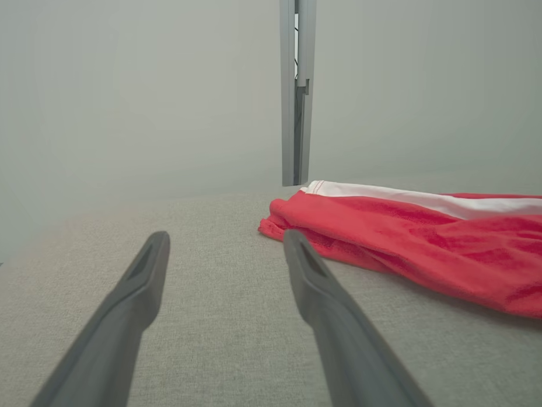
The spot at (192,225) — depth?
369 mm

Taking depth into account, what's the distance between the garment at pixel (441,242) and the spot at (20,358)?
387 mm

How far does the garment at pixel (441,242) lie from the point of view of this shot?
288 mm

is the spot at (20,358) closer than 100 mm to the camera
Return a boolean.
false

Depth of the spot at (6,80) from the viewer?
579 mm

Is the separation between the spot at (444,247) and the camera under 100 mm? Return a boolean.
false

What is the depth value of the spot at (180,139)?
699 mm

